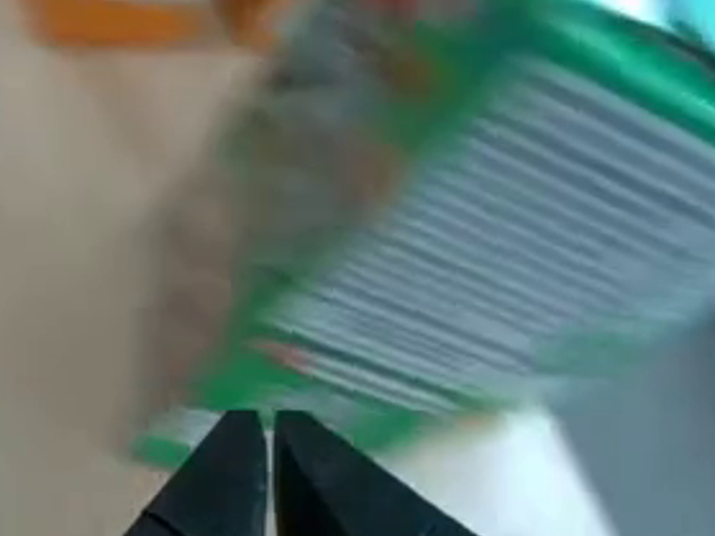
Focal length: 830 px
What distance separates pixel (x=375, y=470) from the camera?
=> approx. 8.6 cm
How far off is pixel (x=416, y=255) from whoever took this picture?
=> approx. 12.6 cm
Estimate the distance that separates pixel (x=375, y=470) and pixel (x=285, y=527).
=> approx. 1.4 cm
